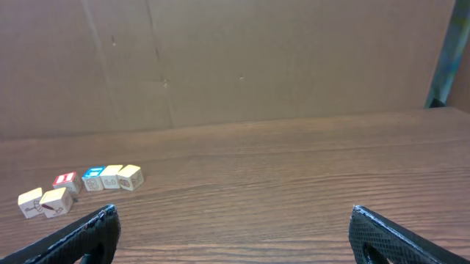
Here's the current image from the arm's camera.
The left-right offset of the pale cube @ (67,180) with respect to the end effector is 283 mm to the left.
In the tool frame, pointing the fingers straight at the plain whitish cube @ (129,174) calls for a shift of 179 mm to the left and 166 mm down.
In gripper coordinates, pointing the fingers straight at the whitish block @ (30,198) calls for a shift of 317 mm to the left and 177 mm down.
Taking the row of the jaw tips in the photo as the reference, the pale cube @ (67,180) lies above it.
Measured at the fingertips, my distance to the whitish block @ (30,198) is 423 mm.
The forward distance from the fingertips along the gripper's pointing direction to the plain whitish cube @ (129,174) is 265 mm.
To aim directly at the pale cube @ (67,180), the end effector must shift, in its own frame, down.
